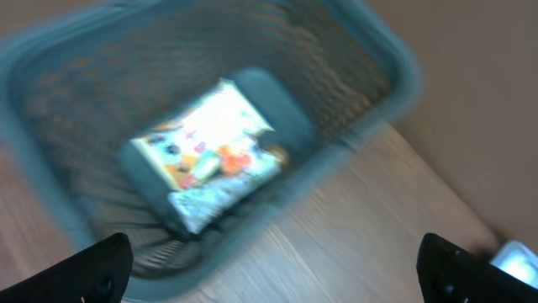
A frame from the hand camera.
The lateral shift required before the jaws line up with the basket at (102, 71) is 21.9 cm left.
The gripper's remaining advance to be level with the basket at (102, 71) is 29.3 cm.
